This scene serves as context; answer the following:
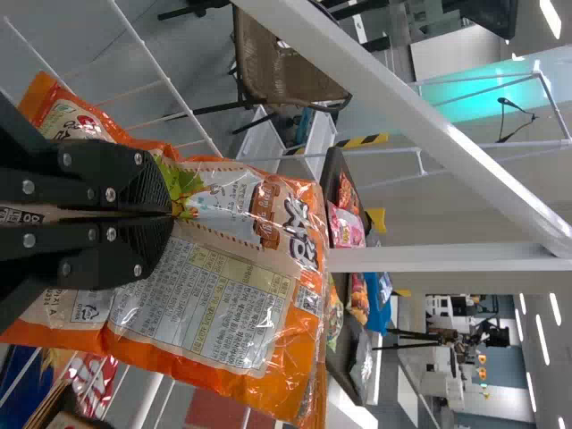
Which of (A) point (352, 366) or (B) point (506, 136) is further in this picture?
(B) point (506, 136)

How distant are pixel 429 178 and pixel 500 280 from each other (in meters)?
0.732

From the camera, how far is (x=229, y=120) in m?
2.054

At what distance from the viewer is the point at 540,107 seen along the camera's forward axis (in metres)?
1.622

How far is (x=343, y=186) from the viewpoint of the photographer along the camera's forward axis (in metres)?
1.336

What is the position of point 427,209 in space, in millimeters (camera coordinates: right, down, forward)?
(655, -14, 1674)

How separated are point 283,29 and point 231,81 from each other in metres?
2.107

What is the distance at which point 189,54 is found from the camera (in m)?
1.803

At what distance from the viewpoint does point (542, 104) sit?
1.627m

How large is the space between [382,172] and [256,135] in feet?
2.684

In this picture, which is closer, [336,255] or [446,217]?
[336,255]

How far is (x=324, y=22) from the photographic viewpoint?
15.4 centimetres

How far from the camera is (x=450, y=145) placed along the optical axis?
0.590ft

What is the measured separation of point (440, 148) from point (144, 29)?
5.801 feet

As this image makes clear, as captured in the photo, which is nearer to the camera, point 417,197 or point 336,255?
point 336,255

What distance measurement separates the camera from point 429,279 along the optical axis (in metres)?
2.063

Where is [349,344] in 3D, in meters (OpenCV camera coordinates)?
(0.205, 0.462, 1.224)

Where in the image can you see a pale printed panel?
(222,309)
